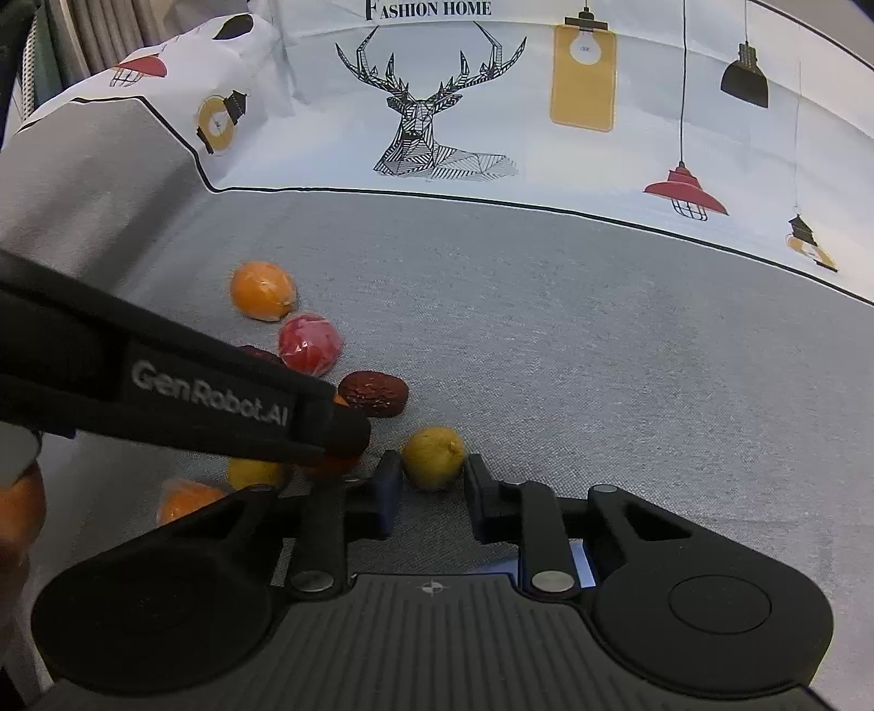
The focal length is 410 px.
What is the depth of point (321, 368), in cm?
20.0
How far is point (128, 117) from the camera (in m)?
0.217
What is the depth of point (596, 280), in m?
0.232
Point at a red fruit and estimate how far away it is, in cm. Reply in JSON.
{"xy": [311, 344], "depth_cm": 19.5}
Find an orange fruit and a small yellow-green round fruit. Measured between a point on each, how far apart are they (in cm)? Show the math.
Orange fruit: at (262, 287), depth ≈ 21.8 cm
Small yellow-green round fruit: at (432, 455), depth ≈ 14.7 cm
Difference across the image ≈ 12.5 cm
Depth difference = 21.8 - 14.7 = 7.1 cm
Straight-line distance = sqrt(difference across the image^2 + depth difference^2) = sqrt(12.5^2 + 7.1^2) = 14.4 cm
